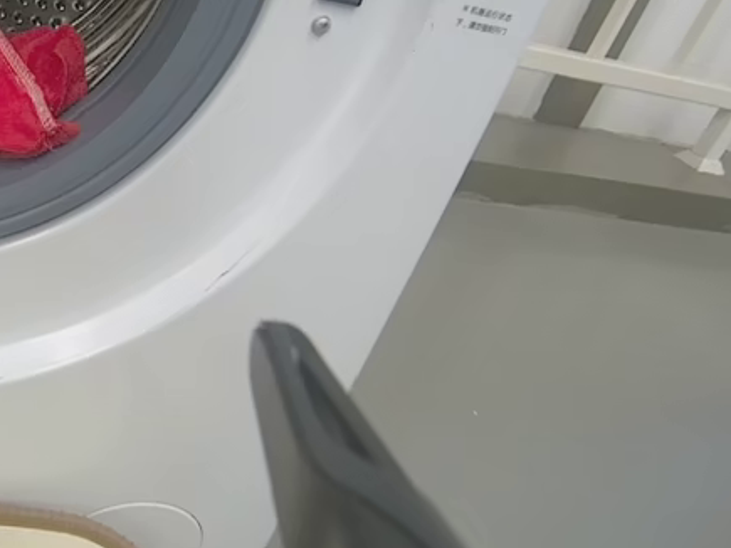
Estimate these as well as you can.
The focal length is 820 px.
(1) From the point at (659,91), how far is the point at (84,291)?
A) 1409mm B) 952mm C) 643mm D) 434mm
Solution: A
(2) Tell me the depth offset from the point at (88,51) to the point at (595,447).
A) 351mm B) 657mm
Solution: B
(3) Would you say the point at (84,291) or the point at (659,91) is farther from the camera?
A) the point at (659,91) B) the point at (84,291)
Solution: A
(4) What distance is the point at (627,64) from the camera at?
A) 5673mm B) 1597mm C) 3010mm D) 848mm
Solution: B
(5) distance camera the point at (173,175)
A) 388mm B) 953mm C) 1492mm D) 608mm
Solution: A
(6) Tell me the distance from the viewpoint to the point at (318,76).
A) 842mm B) 570mm C) 386mm
Solution: C
